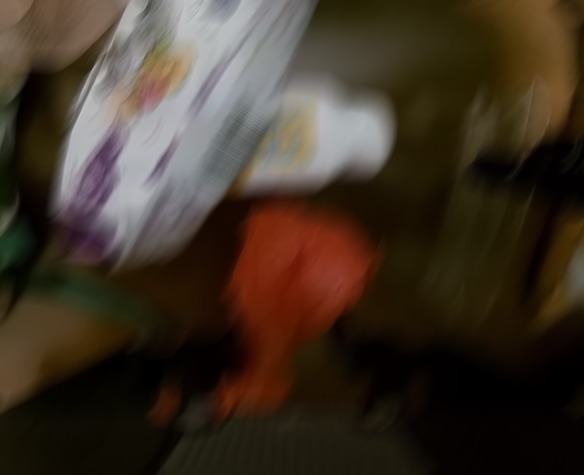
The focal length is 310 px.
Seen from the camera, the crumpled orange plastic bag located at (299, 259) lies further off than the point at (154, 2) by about 1.7 inches.
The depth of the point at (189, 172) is 4.2 inches.
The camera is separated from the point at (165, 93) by 3.6 inches.
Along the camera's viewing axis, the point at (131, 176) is 4.0 inches out.
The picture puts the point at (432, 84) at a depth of 7.0 inches.
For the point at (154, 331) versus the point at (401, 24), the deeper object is the point at (154, 331).
